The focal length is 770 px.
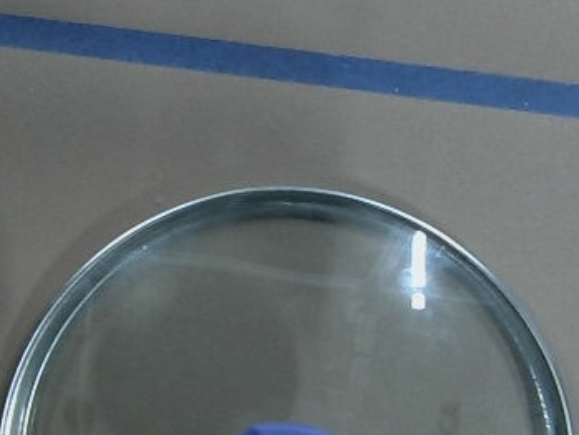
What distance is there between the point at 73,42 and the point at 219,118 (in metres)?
0.050

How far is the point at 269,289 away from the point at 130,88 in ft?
0.244

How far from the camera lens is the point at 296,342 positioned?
0.237 meters

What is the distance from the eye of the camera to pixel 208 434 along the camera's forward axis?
0.781 feet

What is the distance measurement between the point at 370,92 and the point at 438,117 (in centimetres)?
2.2

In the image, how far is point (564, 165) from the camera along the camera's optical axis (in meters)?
0.235

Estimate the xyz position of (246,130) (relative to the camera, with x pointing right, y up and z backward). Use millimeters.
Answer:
(-13, 26, -234)

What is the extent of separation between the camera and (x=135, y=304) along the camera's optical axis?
0.237 meters

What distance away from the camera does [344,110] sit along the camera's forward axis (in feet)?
0.767

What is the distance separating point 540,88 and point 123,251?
135mm

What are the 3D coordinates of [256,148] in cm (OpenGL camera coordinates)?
(-1.0, 2.1, -23.4)

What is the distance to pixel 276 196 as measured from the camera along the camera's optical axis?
0.234m

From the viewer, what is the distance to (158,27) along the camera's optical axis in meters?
0.233

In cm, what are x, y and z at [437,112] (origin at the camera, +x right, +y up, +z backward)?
(4.5, 3.2, -23.4)

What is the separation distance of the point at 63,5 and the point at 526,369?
17.9 centimetres

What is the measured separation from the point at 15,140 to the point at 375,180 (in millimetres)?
110

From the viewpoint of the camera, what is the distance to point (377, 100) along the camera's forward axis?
23.4 cm

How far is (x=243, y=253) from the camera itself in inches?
9.28
